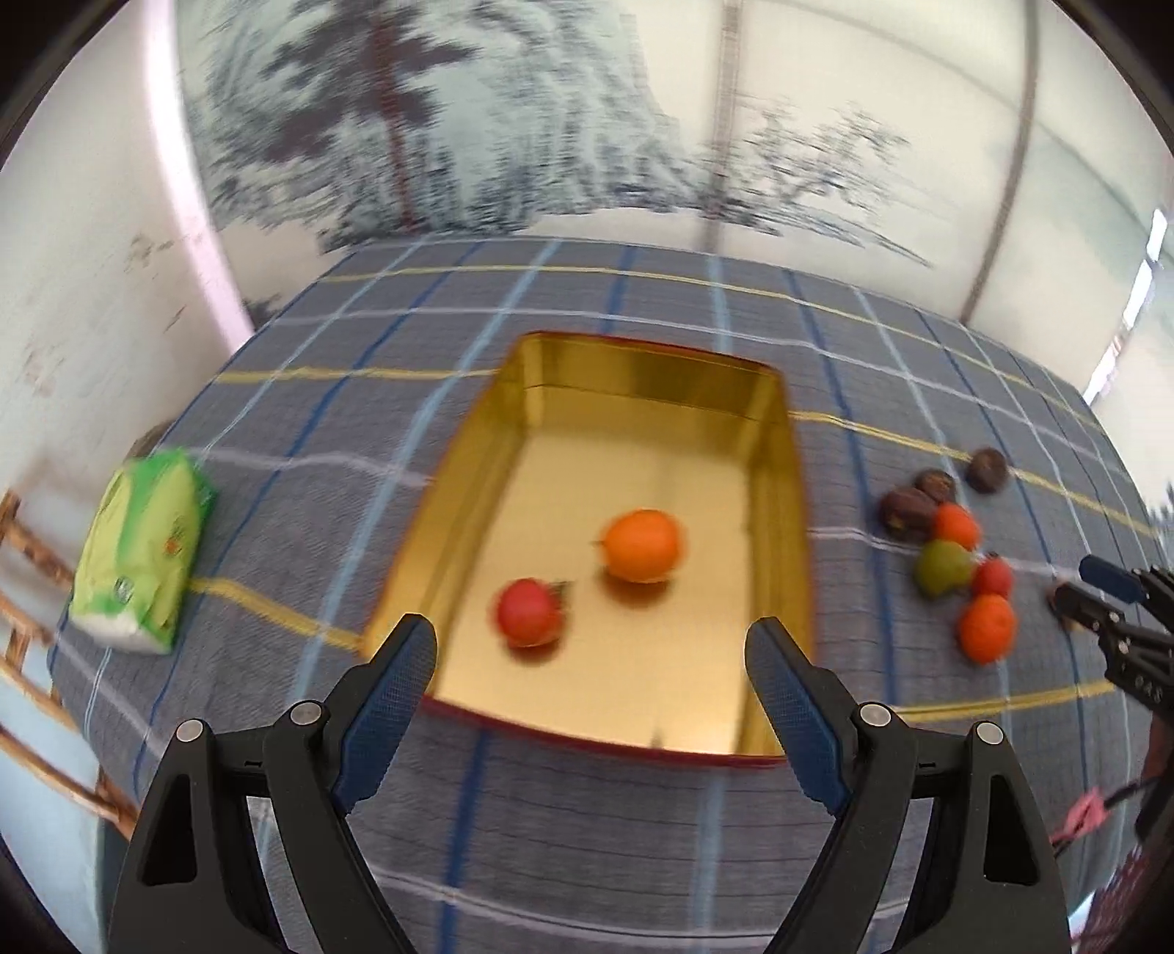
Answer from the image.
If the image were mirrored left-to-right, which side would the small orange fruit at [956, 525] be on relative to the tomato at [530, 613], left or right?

left

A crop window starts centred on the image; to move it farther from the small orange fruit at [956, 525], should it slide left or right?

left

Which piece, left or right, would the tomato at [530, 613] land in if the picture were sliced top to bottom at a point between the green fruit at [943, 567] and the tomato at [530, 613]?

left

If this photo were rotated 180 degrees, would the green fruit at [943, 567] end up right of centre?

no

